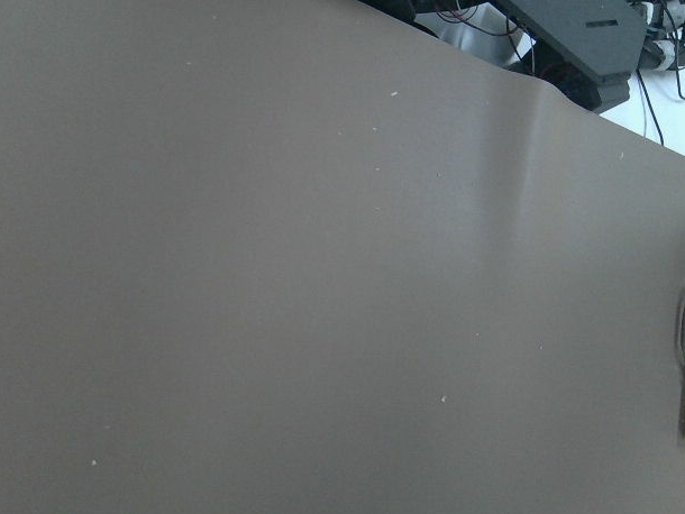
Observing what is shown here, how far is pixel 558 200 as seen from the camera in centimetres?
54.1

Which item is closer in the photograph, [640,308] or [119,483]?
[119,483]

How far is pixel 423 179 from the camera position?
49.7cm

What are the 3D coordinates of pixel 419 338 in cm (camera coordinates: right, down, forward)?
(6.9, 7.4, 47.1)

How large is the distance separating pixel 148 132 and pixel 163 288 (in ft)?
0.421

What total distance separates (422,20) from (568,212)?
258mm

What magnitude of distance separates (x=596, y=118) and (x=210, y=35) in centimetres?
41.0

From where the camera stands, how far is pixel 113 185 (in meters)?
0.410

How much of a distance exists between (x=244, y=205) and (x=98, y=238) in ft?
0.381

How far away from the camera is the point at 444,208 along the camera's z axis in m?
0.499

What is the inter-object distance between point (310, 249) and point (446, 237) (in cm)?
13.4

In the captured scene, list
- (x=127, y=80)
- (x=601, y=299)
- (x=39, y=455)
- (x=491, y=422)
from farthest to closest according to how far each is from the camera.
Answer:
1. (x=601, y=299)
2. (x=491, y=422)
3. (x=127, y=80)
4. (x=39, y=455)

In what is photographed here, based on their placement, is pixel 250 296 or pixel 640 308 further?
pixel 640 308

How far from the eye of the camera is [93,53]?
1.381ft

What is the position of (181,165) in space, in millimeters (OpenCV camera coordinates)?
(-132, -75, 429)

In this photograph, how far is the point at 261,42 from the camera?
1.532 ft

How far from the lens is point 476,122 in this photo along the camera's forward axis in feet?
1.719

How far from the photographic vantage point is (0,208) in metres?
0.383

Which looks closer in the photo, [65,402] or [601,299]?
[65,402]

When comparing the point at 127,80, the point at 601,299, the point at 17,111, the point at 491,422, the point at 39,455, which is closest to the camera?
the point at 39,455

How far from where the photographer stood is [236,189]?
0.440m

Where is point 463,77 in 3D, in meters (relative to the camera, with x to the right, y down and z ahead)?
(0.121, -0.179, 0.526)

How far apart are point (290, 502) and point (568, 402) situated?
0.933 feet
